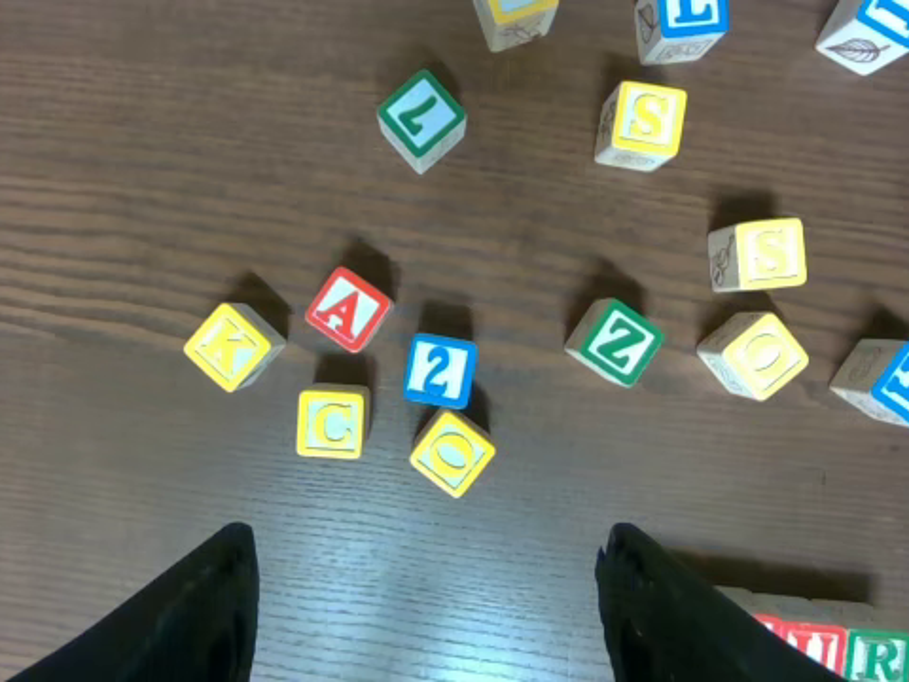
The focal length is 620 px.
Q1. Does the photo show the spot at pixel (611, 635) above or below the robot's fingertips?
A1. below

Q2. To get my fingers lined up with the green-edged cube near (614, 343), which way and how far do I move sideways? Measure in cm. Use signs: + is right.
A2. 8.6

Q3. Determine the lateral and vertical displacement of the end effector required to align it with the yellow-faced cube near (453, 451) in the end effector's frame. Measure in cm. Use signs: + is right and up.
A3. [1.4, -9.5]

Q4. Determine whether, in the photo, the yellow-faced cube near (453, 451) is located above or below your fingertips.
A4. above

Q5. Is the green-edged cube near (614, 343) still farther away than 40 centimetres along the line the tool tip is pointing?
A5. no

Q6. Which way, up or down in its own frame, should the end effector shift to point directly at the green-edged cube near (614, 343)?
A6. down

